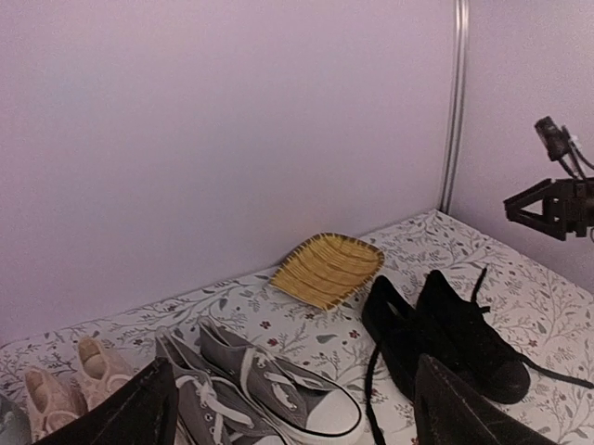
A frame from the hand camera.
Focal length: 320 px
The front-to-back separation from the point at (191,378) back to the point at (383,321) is 117 millimetres.
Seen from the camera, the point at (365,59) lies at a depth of 562 millimetres.
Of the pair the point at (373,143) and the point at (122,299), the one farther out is the point at (373,143).
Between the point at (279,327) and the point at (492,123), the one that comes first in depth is the point at (279,327).
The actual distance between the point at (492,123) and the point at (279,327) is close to 697 millimetres.
